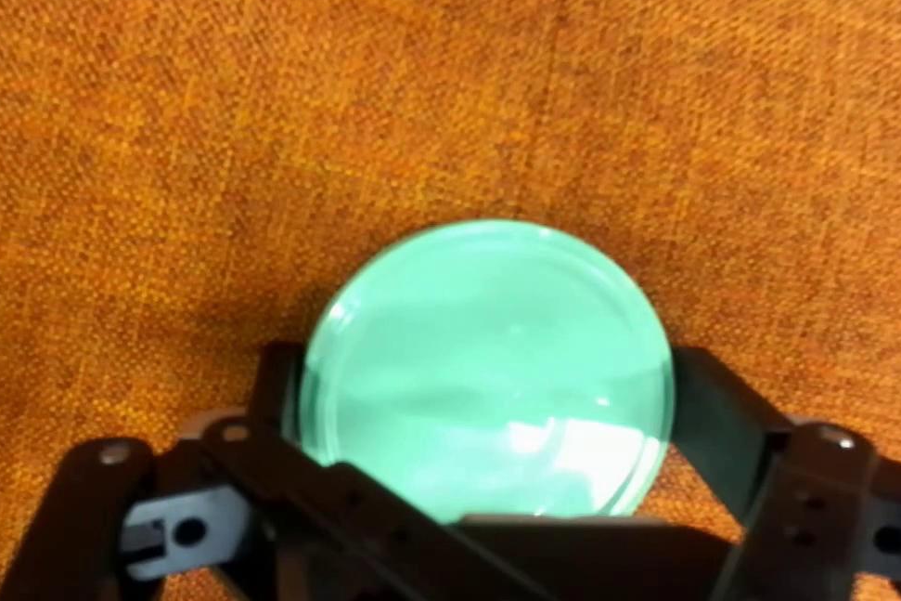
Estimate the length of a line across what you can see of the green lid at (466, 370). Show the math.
Actual span ~ 8.1 cm
Edge pixels: (305, 377), (671, 362)
Apparent span = sqrt((671 - 305)**2 + (377 - 362)**2) = 366 px
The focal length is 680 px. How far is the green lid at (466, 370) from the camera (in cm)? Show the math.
Depth = focal length * actual span / apparent span = 680 * 8.1 / 366 = 15.0 cm
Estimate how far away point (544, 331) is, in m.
0.148
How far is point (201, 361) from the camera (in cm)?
15.8
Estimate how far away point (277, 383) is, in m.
0.132
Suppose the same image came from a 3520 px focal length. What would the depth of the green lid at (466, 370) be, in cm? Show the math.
Depth = focal length * actual span / apparent span = 3520 * 8.1 / 366 = 77.9 cm
